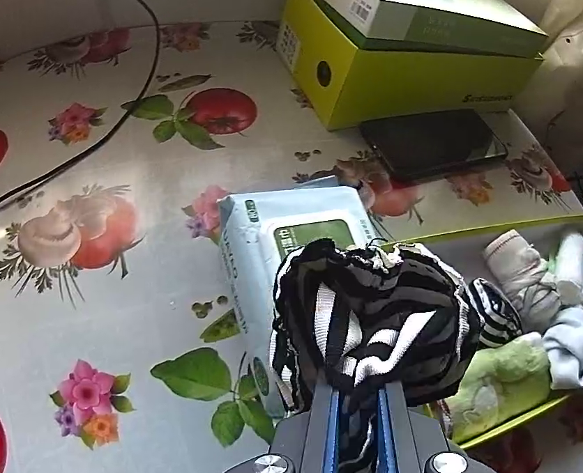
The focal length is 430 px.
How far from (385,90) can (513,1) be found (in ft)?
1.127

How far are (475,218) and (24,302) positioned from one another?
1.289ft

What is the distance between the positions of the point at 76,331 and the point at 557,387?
1.144 feet

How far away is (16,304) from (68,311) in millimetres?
45

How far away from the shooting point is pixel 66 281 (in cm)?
28.1

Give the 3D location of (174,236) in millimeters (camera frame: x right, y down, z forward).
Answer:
(-88, -1, 315)

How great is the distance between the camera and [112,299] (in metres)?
0.280

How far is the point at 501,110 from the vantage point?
492mm

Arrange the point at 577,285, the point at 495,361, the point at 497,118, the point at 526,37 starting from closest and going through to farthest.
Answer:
the point at 495,361, the point at 577,285, the point at 526,37, the point at 497,118

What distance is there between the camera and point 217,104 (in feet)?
1.313

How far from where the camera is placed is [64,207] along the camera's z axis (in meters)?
0.311

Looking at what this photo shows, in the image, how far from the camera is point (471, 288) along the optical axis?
0.296 metres

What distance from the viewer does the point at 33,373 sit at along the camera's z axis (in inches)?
9.53

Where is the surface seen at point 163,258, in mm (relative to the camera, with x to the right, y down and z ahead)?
(-94, 15, 304)

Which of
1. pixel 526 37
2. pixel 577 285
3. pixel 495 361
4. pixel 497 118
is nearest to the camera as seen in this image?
pixel 495 361

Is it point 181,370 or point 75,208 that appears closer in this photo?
point 181,370

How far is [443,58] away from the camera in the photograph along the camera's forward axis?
36.4cm

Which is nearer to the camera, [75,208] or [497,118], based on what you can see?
[75,208]

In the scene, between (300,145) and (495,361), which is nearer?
(495,361)

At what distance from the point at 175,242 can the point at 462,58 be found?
31.6cm

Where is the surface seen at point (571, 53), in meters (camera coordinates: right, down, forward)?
(0.344, -0.245, 0.425)

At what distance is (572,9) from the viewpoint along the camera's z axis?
426 millimetres

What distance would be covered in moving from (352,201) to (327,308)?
0.177 meters
